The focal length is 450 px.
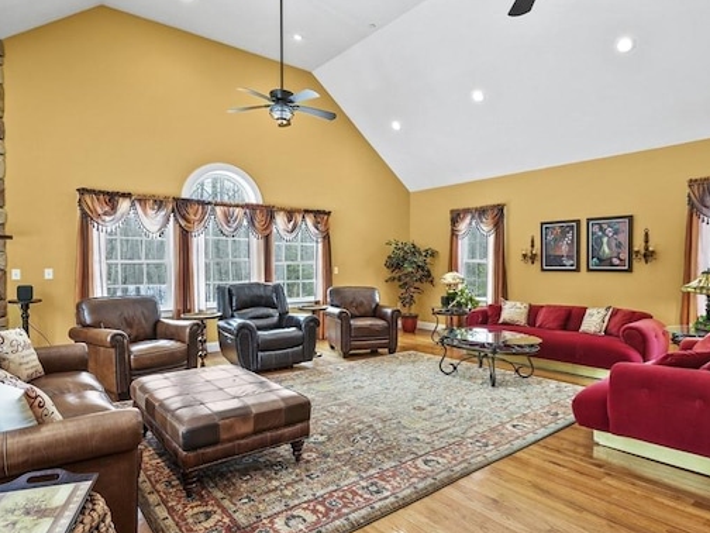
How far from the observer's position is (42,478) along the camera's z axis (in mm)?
1812

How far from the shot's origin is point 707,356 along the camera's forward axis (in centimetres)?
280

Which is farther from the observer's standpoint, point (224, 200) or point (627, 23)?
point (224, 200)

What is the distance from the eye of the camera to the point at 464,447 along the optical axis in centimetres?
325

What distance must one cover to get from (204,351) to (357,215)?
3904 millimetres

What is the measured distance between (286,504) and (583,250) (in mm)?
5576

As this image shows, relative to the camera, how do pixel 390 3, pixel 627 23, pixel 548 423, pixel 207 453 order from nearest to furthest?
pixel 207 453, pixel 548 423, pixel 627 23, pixel 390 3

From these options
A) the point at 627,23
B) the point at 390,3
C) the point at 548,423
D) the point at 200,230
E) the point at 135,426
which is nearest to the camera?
the point at 135,426

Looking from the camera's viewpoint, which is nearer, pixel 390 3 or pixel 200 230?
pixel 390 3

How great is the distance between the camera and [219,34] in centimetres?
655

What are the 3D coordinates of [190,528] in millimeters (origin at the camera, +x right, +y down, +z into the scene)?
(-826, 1323, 2361)

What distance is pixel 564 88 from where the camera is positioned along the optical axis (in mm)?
5584

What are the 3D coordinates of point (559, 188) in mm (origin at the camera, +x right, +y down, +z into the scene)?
(3130, -1193, 6671)

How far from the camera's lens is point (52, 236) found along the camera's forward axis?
5.63m

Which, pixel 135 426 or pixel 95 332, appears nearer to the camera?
pixel 135 426

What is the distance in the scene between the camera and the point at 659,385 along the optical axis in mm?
2803

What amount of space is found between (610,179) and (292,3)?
4831 mm

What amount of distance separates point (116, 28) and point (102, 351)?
168 inches

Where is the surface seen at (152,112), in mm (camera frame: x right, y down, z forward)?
(-2742, -2107, 6271)

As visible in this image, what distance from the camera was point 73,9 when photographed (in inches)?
217

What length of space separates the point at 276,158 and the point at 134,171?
2.11 m

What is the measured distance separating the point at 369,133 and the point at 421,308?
3.56 meters

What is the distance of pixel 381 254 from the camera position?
874cm
